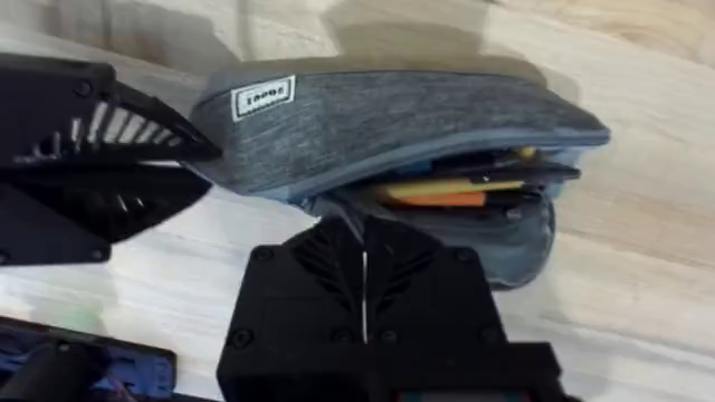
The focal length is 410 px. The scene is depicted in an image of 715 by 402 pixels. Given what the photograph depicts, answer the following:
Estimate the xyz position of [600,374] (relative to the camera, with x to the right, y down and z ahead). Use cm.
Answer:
(23.5, 17.8, 40.2)

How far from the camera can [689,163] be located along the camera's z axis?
0.281 metres

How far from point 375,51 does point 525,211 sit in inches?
5.31

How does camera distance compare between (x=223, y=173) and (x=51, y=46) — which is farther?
(x=51, y=46)

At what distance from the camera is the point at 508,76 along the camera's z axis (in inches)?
9.21

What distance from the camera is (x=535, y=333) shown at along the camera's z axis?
0.376 metres

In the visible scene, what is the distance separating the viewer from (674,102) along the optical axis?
25.9 cm

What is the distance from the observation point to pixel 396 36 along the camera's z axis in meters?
0.246

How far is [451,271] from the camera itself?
6.28 inches

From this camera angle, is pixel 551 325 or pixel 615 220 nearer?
pixel 615 220

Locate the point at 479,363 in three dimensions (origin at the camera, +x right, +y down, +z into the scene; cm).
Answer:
(3.0, 4.4, 10.5)

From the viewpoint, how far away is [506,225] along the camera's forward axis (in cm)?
25.1

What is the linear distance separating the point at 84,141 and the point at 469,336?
0.175 m

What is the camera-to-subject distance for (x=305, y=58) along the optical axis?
0.838ft

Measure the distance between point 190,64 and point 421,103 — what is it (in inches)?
6.02

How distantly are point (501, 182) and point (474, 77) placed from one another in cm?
6.3

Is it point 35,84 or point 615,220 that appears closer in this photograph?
point 35,84
